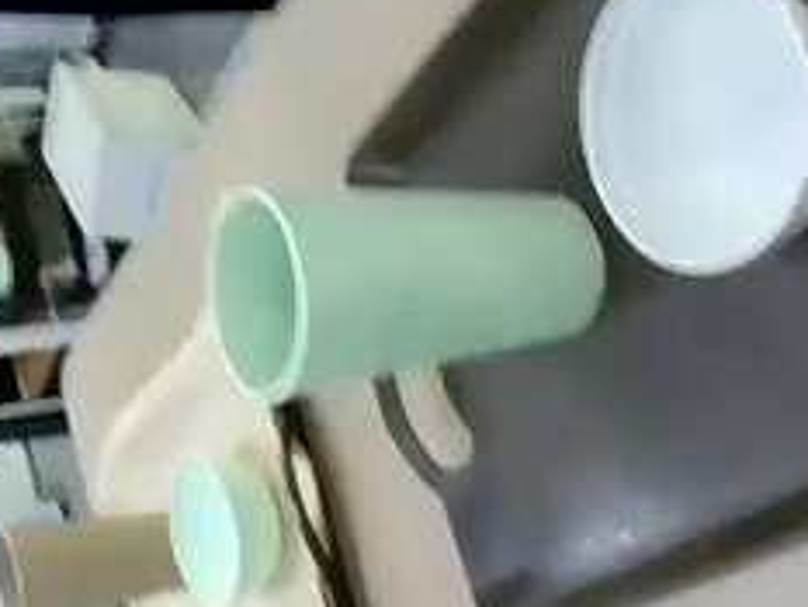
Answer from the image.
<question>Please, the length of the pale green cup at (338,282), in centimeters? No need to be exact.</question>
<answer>17 cm</answer>
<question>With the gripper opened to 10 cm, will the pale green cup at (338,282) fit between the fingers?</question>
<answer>yes</answer>
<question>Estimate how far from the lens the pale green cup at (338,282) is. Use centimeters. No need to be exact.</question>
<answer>47 cm</answer>
